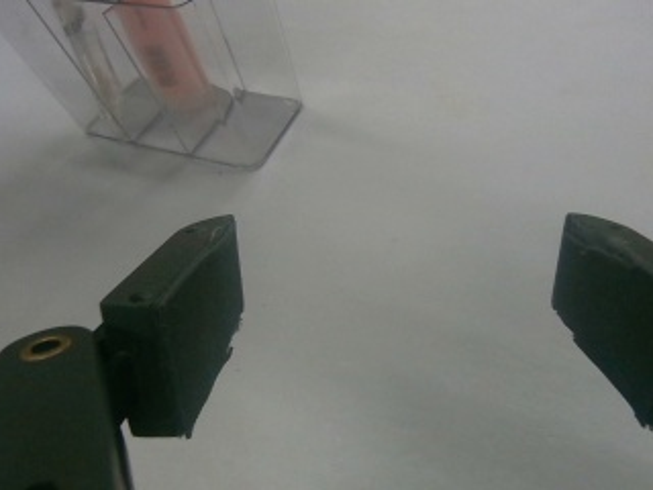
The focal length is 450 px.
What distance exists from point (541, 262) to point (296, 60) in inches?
7.97

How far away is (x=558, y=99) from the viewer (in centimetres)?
22.6

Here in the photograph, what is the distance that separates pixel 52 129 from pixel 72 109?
1.63 inches

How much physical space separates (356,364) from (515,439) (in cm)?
6.0

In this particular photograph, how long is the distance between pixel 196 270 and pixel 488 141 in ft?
0.593

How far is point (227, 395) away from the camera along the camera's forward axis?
17.0 centimetres

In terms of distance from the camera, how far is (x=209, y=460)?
158mm

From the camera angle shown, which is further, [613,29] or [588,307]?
[613,29]

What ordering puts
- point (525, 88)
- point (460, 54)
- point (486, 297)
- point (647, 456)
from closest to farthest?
1. point (647, 456)
2. point (486, 297)
3. point (525, 88)
4. point (460, 54)

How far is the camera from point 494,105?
0.232 metres

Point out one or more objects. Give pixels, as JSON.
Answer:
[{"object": "clear organizer", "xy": [190, 113]}]

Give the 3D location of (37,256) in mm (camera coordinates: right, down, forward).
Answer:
(-141, 5, 230)

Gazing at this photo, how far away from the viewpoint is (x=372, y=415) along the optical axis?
155mm

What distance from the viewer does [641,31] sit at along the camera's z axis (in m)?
0.245

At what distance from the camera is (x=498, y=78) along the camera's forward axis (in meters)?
0.244

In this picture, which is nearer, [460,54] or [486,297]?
[486,297]

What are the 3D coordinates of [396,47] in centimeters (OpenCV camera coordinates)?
(4.5, -12.5, 27.8)

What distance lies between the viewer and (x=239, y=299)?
0.103 meters
